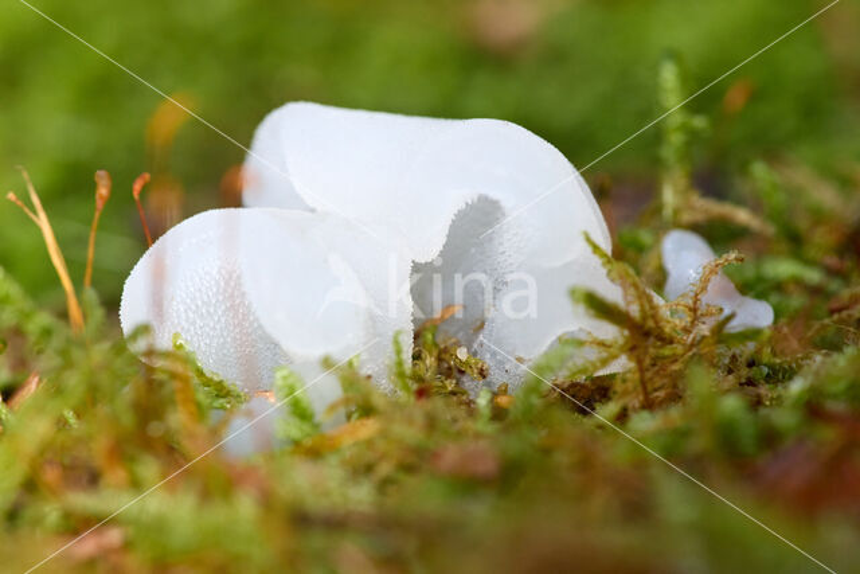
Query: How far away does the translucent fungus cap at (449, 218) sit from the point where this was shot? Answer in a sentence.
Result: In this image, the depth of the translucent fungus cap at (449, 218) is roughly 0.119 m.
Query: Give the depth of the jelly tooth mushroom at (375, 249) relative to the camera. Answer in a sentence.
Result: In this image, the depth of the jelly tooth mushroom at (375, 249) is roughly 0.118 m.
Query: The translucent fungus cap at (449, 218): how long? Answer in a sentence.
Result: At full length, the translucent fungus cap at (449, 218) measures close to 0.039 m.
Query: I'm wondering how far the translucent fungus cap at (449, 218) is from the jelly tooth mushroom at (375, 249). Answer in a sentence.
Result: In the real scene, the jelly tooth mushroom at (375, 249) and the translucent fungus cap at (449, 218) are separated by 0.008 m, point to point.
